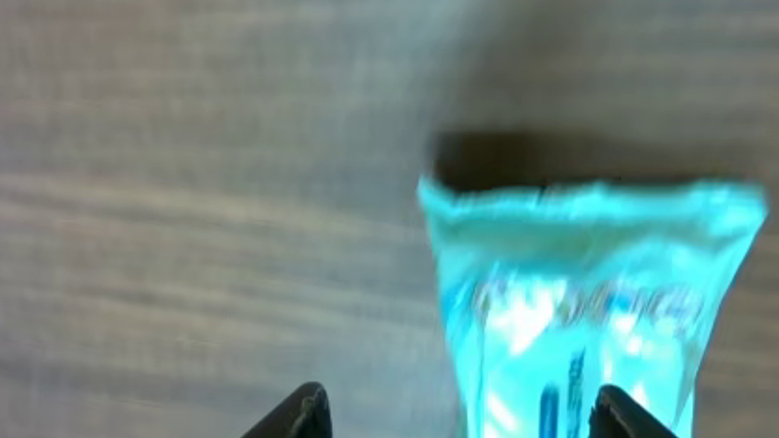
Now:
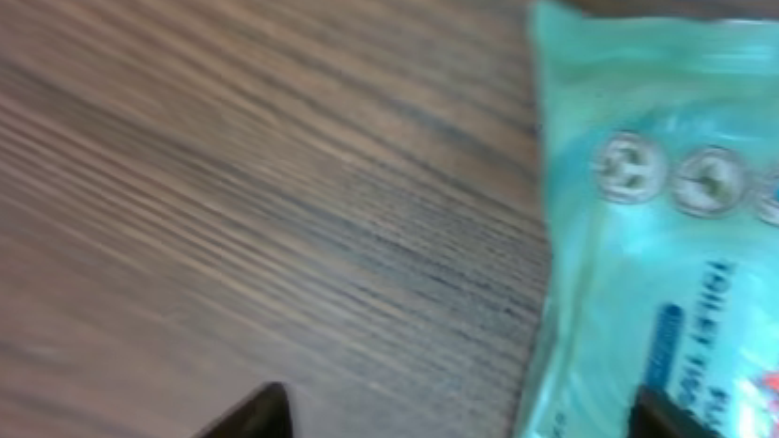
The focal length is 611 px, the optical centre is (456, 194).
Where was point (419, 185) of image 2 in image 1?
[149, 336]
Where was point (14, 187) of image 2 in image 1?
out of view
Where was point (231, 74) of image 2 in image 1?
[3, 307]
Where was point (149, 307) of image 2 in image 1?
out of view
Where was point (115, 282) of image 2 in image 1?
out of view
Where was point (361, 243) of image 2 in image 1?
[138, 384]
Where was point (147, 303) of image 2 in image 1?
out of view
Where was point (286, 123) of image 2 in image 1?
[51, 325]
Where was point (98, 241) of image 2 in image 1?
out of view
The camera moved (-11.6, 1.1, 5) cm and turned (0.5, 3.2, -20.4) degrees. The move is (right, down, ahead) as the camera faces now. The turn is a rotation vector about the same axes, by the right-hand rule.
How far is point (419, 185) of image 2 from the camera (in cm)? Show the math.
Same point in image 1: (149, 336)
Lens distortion: small
With the camera's turn undone = (149, 336) rotated by (-0.5, -3.2, 20.4) degrees = (72, 220)
Shift in x = 72 - 419 = -347 px
Pixels from centre = 72 - 456 = -384 px
Depth = (focal length * move right - pixels from centre * move ahead) / shift = (611 * (-11.6) - (-384) * 5) / (-347) = (-7087.6 - (-1920)) / (-347) = -5167.6 / (-347) = 14.9 cm
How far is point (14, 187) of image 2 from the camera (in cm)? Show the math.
Same point in image 1: out of view, so can't triangulate
Estimated depth ≈ 17.0 cm
